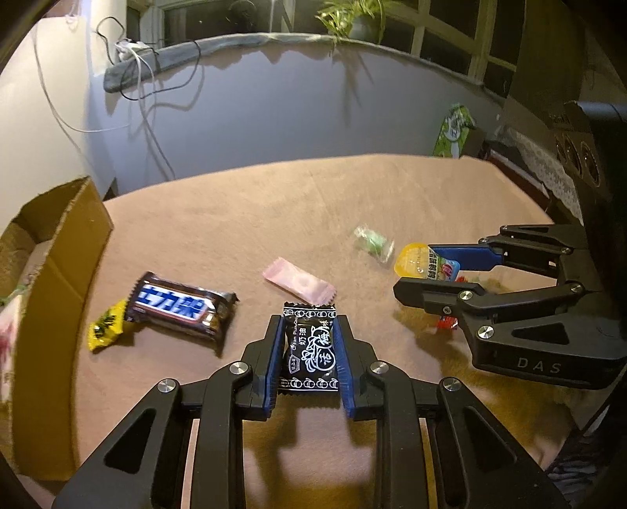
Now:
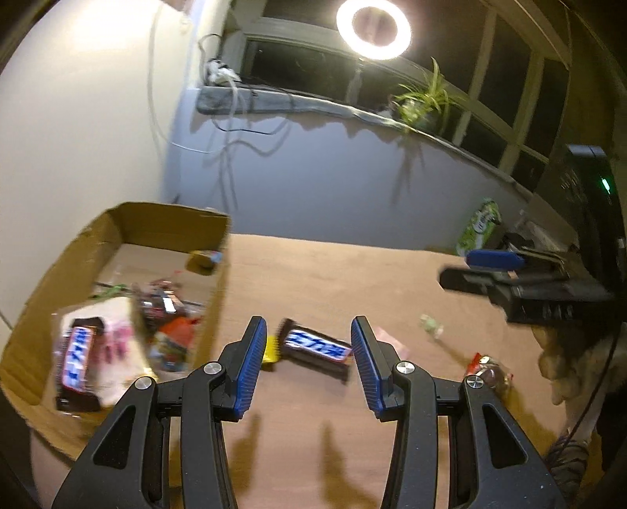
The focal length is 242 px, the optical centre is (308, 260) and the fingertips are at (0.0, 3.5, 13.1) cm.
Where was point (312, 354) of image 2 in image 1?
[161, 316]
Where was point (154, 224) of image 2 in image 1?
[47, 214]
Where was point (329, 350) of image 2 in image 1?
[181, 307]
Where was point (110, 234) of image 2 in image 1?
[21, 241]
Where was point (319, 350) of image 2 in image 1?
[169, 308]
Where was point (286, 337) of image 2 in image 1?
[136, 297]
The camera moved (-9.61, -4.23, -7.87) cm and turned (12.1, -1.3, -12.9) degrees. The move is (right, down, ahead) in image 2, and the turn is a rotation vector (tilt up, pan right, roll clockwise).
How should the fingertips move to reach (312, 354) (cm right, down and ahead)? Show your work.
Match in image 1: (161, 316)
Lens distortion: too large to triangulate
Depth by eye ≈ 19.5 cm
Right of the camera ≈ 0.3 cm
Down from the camera ≈ 8.1 cm
Offset = (right, down, depth) - fingertips = (0.3, 8.1, 19.5) - (0.0, 3.5, 13.1) = (0.3, 4.6, 6.4) cm
Would closing now pinch that exact spot? no
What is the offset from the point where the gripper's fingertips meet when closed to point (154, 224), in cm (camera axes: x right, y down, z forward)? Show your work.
Match in image 1: (47, 214)
Lens distortion: too large to triangulate
Depth by eye ≈ 24.8 cm
Right of the camera ≈ -18.8 cm
Down from the camera ≈ -4.4 cm
Offset = (right, down, depth) - fingertips = (-18.8, -4.4, 24.8) - (0.0, 3.5, 13.1) = (-18.8, -7.9, 11.7) cm
Would closing now pinch that exact spot? no
